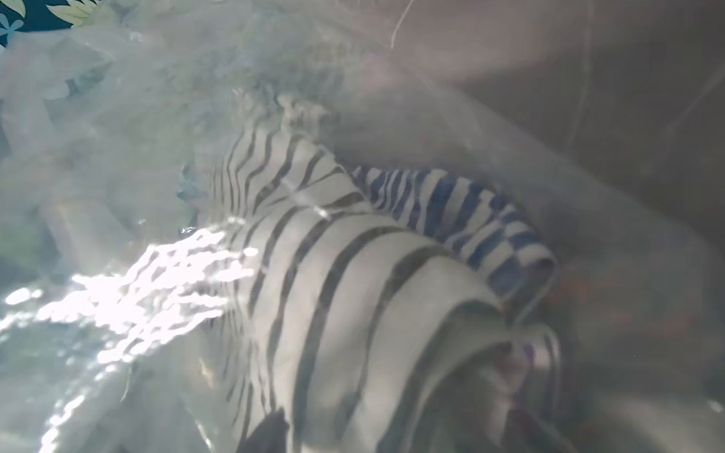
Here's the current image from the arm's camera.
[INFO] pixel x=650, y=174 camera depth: 0.073 meters.
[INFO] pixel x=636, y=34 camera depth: 0.072 meters.
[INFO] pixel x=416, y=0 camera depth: 0.122 meters.
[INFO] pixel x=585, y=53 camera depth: 0.081 meters.
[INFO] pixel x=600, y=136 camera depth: 0.081 meters.
